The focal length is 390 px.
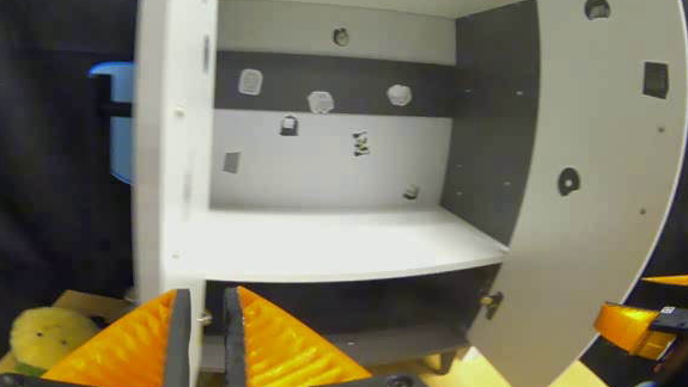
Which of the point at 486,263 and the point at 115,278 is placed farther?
the point at 115,278

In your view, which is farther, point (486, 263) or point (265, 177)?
point (265, 177)

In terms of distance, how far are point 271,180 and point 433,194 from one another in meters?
0.356

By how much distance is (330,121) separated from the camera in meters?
0.726

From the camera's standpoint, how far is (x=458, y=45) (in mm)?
719

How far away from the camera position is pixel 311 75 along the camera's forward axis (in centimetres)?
68.7

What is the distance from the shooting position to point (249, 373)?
8.9 centimetres

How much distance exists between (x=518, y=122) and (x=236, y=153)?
512mm

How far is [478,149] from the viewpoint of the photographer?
70.0 cm

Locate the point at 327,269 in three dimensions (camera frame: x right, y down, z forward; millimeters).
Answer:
(-17, 118, 523)

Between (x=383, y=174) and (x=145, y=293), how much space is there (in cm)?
66.7

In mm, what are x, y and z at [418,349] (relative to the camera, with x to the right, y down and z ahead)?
(154, 313, 627)

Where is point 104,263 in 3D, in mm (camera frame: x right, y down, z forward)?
(-505, 204, 722)

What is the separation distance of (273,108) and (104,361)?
65.9 centimetres

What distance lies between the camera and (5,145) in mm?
569

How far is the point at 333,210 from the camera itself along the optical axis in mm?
773

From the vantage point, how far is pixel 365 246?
2.013 ft

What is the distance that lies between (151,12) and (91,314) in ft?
2.736

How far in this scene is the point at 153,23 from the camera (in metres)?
0.111

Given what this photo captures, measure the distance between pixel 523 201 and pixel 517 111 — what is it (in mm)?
154

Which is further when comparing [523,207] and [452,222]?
[452,222]
